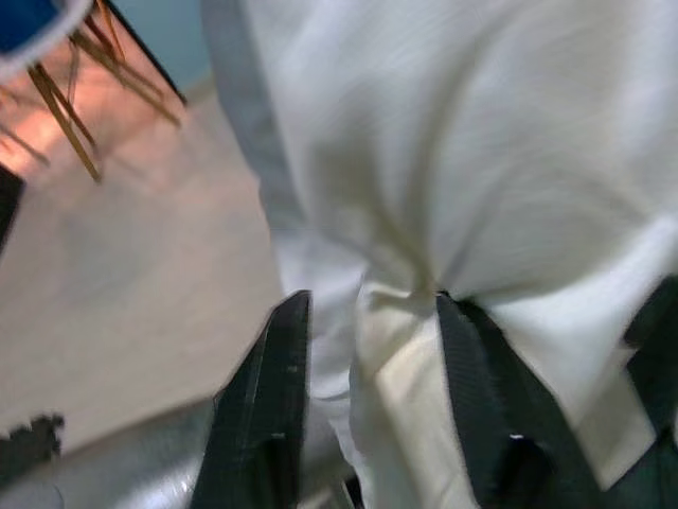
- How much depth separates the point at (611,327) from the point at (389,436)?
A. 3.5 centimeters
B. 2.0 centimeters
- A.
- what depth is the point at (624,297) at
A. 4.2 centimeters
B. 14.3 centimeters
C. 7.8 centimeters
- C.
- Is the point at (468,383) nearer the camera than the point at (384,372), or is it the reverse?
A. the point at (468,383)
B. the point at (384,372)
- A.
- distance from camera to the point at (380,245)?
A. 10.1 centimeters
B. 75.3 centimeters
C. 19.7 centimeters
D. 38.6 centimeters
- A.
